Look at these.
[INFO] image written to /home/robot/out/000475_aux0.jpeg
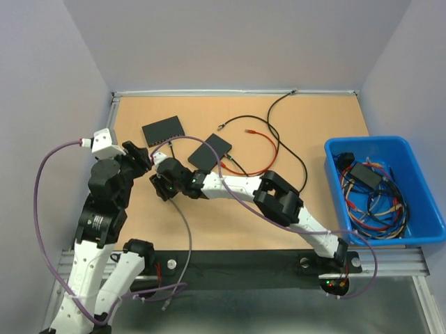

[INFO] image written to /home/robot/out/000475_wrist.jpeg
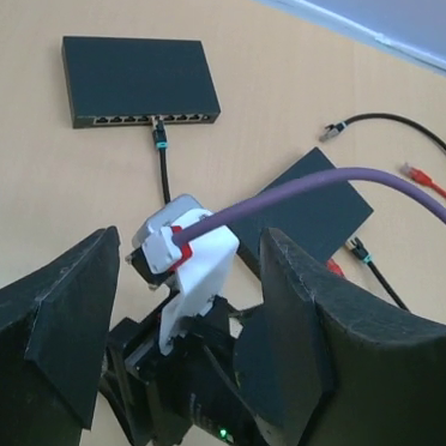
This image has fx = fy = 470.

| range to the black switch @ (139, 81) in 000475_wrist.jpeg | 0.50 m |
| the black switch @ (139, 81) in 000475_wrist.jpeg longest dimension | 0.16 m |
